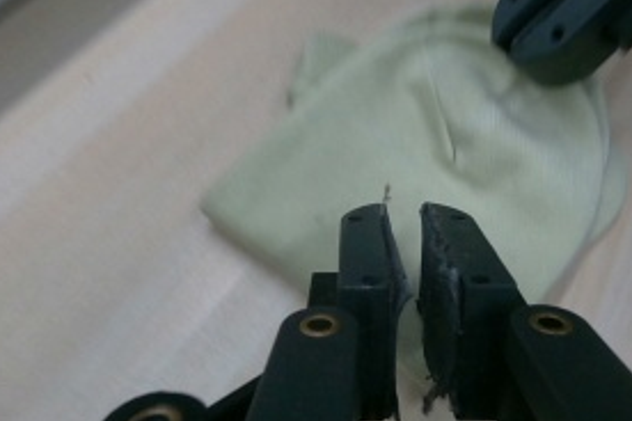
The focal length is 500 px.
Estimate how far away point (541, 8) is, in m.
0.114
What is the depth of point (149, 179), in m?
0.143
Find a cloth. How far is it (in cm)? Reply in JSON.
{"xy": [420, 124], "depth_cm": 13.5}
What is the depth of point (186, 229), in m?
0.137
